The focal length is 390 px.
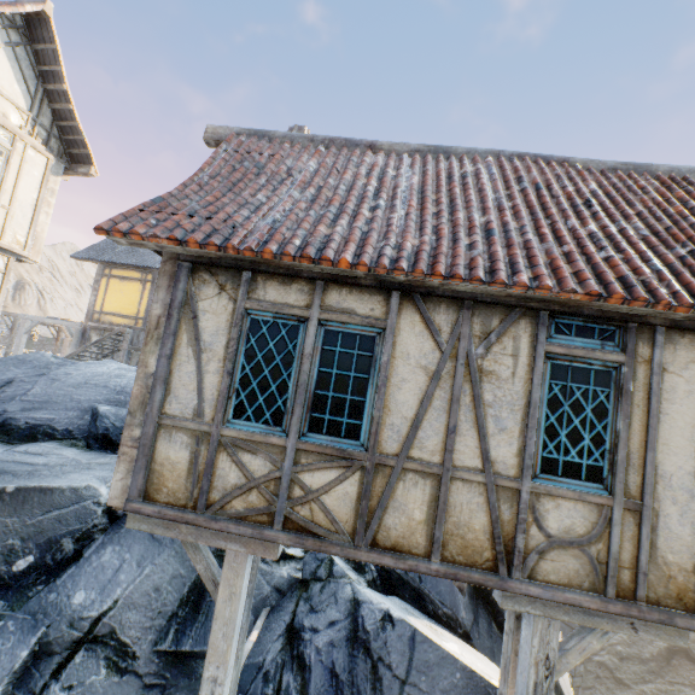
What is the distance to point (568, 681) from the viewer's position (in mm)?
8024

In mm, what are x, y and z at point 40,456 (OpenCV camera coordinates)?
(-4255, 1509, 5161)

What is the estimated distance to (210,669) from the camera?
4.05 metres

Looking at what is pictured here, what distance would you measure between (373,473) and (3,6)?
1276 cm

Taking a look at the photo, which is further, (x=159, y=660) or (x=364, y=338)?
(x=159, y=660)

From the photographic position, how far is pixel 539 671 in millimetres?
3908

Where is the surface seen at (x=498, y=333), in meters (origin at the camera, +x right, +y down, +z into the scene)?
(1.61, -0.15, 4.20)

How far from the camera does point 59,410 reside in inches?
244

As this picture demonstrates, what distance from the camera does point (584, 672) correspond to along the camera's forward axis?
16768mm

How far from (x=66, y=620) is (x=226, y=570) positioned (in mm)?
2115

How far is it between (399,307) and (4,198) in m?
11.3

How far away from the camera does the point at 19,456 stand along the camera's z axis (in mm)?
5037

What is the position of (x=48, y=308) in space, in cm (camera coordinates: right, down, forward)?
(-5881, -772, 7368)

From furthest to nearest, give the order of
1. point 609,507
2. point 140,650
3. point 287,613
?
point 287,613, point 140,650, point 609,507

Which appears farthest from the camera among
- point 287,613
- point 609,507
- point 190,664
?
point 287,613

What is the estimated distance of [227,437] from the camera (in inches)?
165

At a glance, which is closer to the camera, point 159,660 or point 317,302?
point 317,302

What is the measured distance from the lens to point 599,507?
13.0 ft

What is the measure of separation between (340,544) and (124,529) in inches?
130

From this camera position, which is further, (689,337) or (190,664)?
(190,664)

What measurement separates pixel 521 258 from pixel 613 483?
2.47m

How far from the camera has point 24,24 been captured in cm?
962

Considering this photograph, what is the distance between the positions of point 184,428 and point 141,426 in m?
0.51
